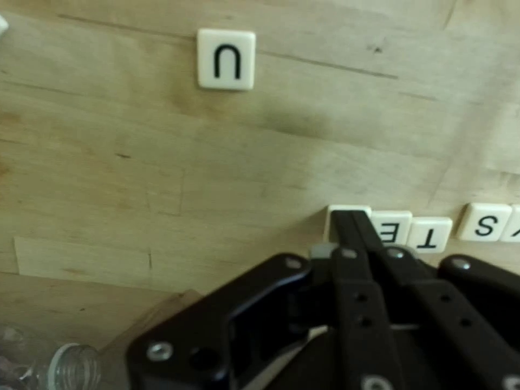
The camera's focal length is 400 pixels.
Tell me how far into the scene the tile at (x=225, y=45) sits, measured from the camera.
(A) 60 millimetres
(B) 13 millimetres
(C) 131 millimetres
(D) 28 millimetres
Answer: C
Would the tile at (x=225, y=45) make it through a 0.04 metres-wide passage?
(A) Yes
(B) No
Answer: A
